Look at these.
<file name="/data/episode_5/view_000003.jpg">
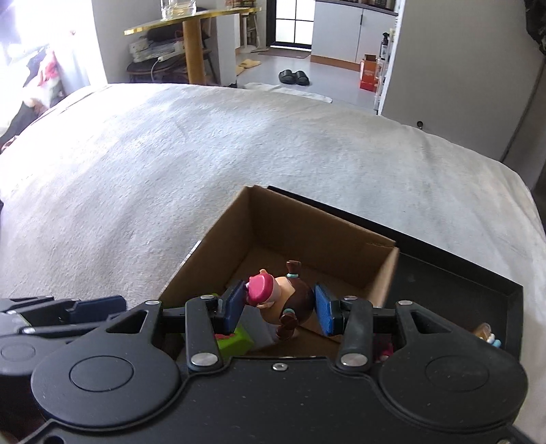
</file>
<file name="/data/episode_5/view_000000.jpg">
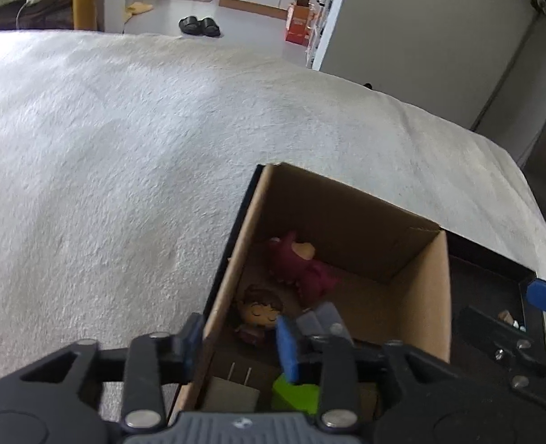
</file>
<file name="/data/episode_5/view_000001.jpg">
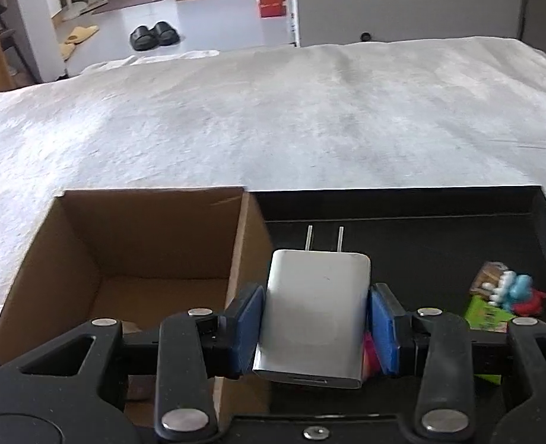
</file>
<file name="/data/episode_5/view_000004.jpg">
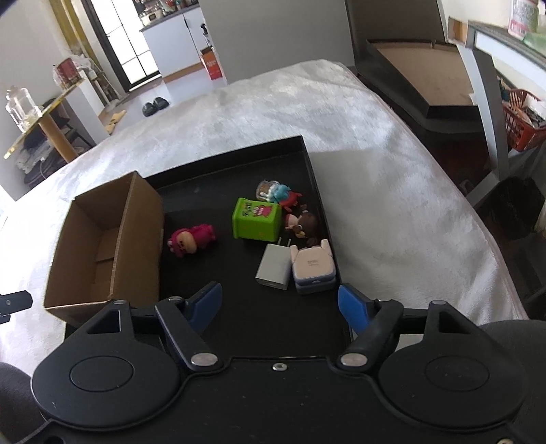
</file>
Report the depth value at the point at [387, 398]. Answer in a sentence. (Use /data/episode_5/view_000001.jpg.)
Relative to the camera, the point at [387, 398] sits at a depth of 27.5 centimeters.
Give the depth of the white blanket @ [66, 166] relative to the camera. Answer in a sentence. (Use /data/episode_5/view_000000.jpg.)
The range from the camera to the white blanket @ [66, 166] is 32.9 centimeters.
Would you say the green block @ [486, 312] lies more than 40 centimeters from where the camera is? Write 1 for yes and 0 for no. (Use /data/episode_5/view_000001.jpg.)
0
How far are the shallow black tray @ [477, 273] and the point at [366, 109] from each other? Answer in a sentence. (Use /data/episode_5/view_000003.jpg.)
The straight-line distance between the shallow black tray @ [477, 273] and the point at [366, 109] is 163.9 centimeters.
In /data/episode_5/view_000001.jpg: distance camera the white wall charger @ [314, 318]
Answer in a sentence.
The distance from the camera to the white wall charger @ [314, 318] is 12.4 centimeters.
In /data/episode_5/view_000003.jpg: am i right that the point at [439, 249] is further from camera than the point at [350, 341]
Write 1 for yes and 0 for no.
1
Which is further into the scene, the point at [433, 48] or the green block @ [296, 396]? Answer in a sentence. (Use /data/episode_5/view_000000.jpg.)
Between the point at [433, 48] and the green block @ [296, 396], the more distant from the lens is the point at [433, 48].
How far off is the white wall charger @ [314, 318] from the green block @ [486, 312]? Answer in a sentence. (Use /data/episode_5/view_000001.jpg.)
Measured point to point, the green block @ [486, 312] and the white wall charger @ [314, 318] are 18.5 centimeters apart.
